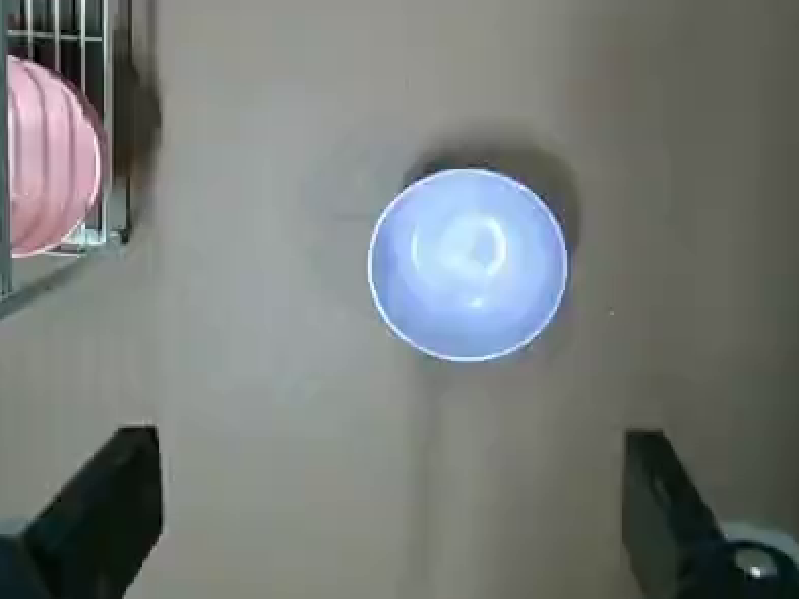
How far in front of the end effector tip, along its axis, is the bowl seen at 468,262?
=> Something like 423 mm.
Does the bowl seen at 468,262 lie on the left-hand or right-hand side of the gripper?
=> Easy: right.
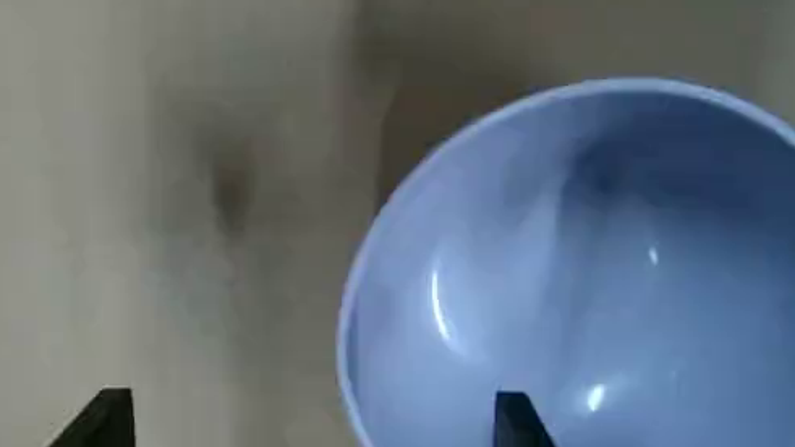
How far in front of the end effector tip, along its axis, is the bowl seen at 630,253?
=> Something like 48 mm.
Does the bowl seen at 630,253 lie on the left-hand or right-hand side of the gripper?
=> Easy: right.
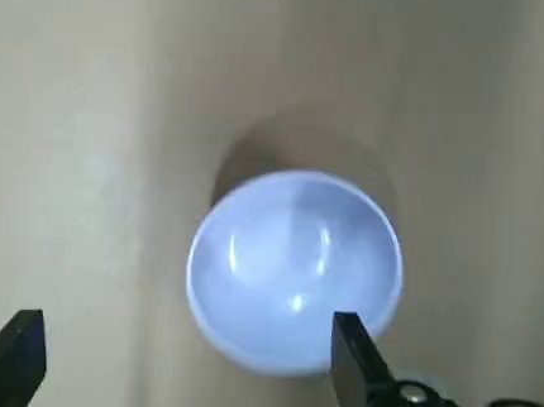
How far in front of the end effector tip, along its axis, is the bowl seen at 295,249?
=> Something like 195 mm.
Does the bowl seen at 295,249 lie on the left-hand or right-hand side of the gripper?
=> Easy: right.
